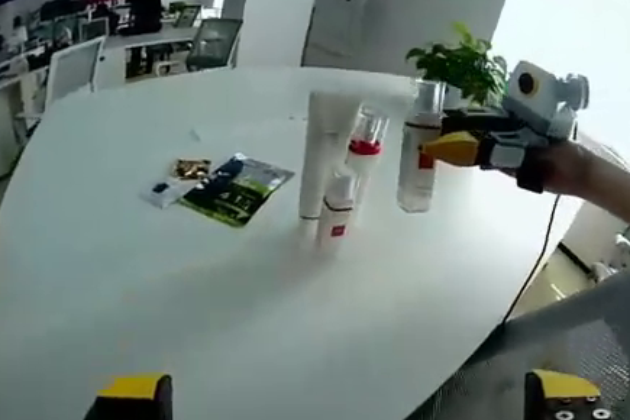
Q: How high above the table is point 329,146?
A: 0.130m
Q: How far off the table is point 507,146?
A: 0.203m
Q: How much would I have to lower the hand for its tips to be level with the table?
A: 0.149m
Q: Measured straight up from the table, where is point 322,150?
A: 0.125m
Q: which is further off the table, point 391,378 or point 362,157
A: Point 362,157
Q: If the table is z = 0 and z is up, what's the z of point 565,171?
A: 0.198m
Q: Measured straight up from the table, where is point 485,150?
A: 0.193m
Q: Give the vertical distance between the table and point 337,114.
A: 0.166m
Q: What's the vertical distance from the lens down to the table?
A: 0.267m
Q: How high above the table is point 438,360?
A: 0.000m
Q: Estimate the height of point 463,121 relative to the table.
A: 0.198m
